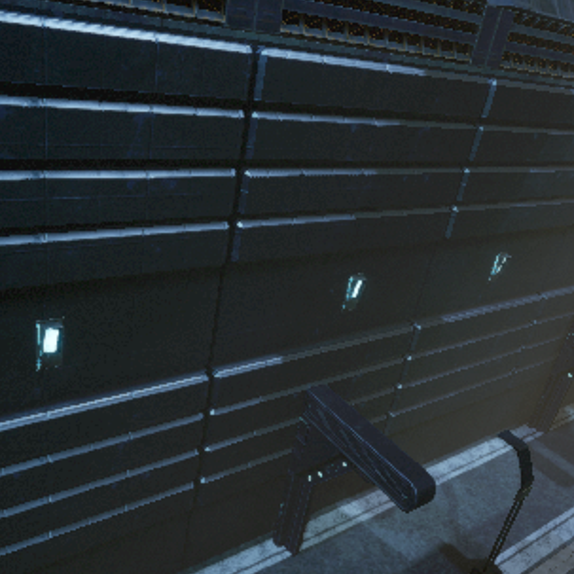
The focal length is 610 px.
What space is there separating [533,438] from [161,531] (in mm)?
14931

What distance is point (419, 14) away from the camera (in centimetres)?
1196

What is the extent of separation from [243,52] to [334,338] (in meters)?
6.99

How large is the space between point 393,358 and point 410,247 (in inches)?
125

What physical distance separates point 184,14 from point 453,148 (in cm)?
666

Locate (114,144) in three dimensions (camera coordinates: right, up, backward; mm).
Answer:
(-2444, 1988, -8759)

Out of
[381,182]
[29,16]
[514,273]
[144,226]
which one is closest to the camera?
[29,16]

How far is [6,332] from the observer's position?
921 centimetres

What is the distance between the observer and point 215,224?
10447 millimetres

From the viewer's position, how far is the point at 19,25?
24.5 feet

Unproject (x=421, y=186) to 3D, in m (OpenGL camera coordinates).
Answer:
(2.89, 2.11, -13.14)

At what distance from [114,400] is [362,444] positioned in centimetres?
513

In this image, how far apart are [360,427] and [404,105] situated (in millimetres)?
6587

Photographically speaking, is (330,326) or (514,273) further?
(514,273)

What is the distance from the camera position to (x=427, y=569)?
15.8 meters

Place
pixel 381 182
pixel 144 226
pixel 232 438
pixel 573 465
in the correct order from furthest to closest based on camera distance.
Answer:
pixel 573 465 → pixel 232 438 → pixel 381 182 → pixel 144 226

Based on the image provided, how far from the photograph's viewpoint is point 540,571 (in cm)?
1639

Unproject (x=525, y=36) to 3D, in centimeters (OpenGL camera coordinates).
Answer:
(541, 561, -1403)

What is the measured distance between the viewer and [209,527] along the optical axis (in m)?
14.3

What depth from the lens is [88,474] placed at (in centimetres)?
1109

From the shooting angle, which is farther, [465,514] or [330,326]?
[465,514]

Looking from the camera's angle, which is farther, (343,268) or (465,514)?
(465,514)

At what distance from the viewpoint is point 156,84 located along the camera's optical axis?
8748mm
